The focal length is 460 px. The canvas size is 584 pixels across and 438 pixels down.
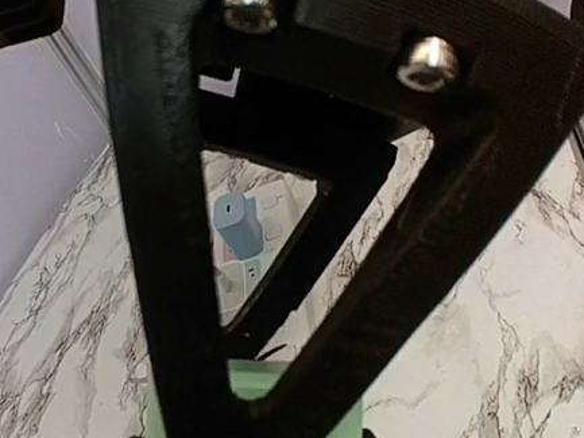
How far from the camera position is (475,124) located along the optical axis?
0.05 metres

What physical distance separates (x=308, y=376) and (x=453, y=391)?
0.845ft

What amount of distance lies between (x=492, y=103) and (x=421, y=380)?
0.28 metres

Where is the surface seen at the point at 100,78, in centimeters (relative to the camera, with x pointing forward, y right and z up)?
(75.5, -34.6, 25.8)

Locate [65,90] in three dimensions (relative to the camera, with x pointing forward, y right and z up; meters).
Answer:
(0.713, -0.396, 0.228)

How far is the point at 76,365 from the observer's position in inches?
16.08

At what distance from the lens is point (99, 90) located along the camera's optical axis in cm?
76.1

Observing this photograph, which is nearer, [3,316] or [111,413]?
[111,413]

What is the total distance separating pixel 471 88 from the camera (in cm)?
4.7

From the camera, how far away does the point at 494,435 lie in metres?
0.24

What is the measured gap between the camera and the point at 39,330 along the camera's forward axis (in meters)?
0.47

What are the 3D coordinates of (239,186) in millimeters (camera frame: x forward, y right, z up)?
(524, -61, 37)

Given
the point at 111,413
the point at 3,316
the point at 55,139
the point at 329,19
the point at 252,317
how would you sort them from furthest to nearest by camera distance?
the point at 55,139, the point at 3,316, the point at 111,413, the point at 252,317, the point at 329,19

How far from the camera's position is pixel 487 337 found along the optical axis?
0.29m

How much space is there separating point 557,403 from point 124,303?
0.40m

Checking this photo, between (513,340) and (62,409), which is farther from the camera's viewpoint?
(62,409)

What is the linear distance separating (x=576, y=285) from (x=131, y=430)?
1.196 feet

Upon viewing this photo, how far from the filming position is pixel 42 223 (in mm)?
651

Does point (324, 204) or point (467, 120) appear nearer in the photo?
point (467, 120)

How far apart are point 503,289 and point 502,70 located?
305mm

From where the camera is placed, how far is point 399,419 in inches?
10.77

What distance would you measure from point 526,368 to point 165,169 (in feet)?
0.96

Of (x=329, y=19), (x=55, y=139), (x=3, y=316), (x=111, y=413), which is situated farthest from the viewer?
(x=55, y=139)
